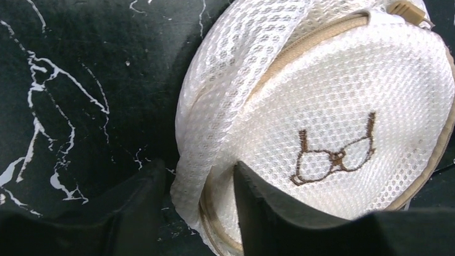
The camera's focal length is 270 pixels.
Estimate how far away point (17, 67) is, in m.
0.113
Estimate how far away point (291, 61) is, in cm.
11.5
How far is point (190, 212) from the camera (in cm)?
13.7
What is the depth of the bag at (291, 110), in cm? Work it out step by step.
Actual span: about 14.4 cm
Edge pixels: (180, 158), (445, 45)
Span in the image = sqrt((445 - 180)^2 + (158 - 45)^2) = 288 px
Distance from the camera = focal length * actual span / span in the image = 270 * 14.4 / 288 = 13.5 cm
